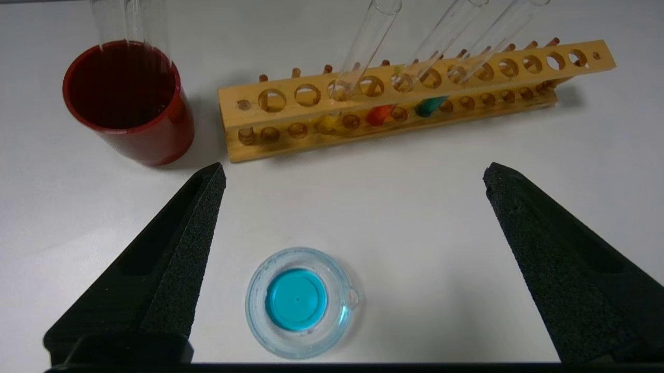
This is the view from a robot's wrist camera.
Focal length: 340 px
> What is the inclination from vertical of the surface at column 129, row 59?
16 degrees
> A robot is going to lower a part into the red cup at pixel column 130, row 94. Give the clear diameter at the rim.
7.3 centimetres
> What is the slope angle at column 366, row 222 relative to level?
0 degrees
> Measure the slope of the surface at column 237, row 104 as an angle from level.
5 degrees
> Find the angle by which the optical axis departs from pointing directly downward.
19 degrees
